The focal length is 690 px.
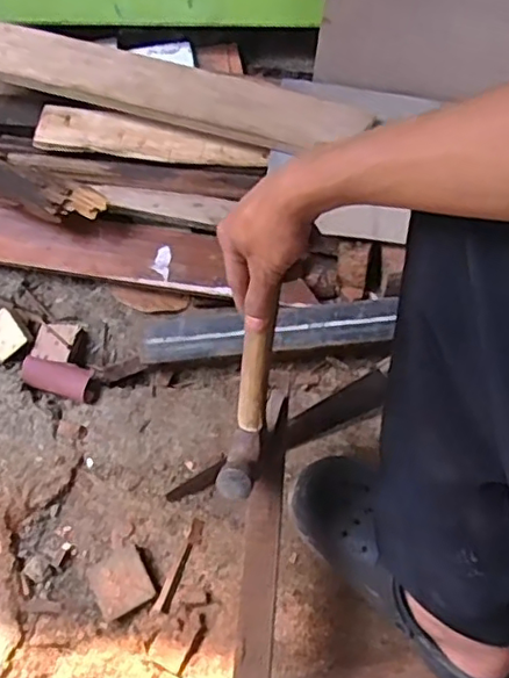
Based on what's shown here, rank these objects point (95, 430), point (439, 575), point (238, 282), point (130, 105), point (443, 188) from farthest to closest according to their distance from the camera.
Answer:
point (130, 105) > point (95, 430) > point (439, 575) > point (238, 282) > point (443, 188)

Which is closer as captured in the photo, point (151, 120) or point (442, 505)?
point (442, 505)

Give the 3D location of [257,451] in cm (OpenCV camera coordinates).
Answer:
(0.2, 9.6, 60.4)

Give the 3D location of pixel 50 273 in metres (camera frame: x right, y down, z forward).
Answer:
(-0.285, -0.093, 0.955)

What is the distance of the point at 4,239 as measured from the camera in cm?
92.0

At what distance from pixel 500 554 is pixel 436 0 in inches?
31.41

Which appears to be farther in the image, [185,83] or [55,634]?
[185,83]

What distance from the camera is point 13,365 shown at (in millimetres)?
900

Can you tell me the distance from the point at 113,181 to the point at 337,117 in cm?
32.2

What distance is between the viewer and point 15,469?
2.714 feet

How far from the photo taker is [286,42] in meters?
1.08

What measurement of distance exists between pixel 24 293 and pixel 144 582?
430 mm

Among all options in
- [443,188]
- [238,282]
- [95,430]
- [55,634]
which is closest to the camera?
[443,188]

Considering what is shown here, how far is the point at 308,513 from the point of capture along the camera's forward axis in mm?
741

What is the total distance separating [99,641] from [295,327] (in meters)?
0.41

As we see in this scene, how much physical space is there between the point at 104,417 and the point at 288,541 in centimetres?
26.8

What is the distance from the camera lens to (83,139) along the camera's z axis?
37.71 inches

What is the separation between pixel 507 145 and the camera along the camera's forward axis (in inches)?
13.94

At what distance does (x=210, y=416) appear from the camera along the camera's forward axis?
852mm

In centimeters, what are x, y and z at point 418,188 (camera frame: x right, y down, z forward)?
(9.6, -8.9, 40.6)

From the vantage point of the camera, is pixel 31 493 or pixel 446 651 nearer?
pixel 446 651

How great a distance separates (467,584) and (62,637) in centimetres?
43.7

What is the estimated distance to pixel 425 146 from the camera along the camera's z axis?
39.2 cm
